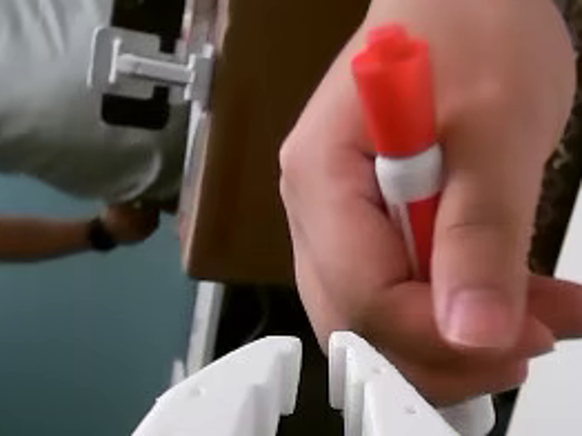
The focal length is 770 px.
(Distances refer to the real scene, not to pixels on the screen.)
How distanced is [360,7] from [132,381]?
136.17 inches

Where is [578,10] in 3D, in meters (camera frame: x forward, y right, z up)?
(0.886, 0.324, 0.234)

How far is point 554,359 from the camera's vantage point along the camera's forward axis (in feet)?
1.744

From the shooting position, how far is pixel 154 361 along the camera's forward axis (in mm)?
4029

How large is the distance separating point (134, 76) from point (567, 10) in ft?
1.643

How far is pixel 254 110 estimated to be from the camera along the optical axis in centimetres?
88.6

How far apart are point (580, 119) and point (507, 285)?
73.8 centimetres

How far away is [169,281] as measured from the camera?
390.3cm

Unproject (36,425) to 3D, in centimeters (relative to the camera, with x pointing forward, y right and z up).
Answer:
(398.2, -133.0, -108.8)

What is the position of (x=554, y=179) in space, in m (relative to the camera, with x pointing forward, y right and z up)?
(0.876, 0.297, 0.044)

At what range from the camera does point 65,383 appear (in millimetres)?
3946

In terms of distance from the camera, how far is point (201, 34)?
915 millimetres

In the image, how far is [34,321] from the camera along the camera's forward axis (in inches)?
149.95

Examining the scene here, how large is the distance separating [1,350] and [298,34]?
3.401 metres

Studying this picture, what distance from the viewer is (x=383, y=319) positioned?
0.209 metres

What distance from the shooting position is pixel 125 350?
13.013 feet
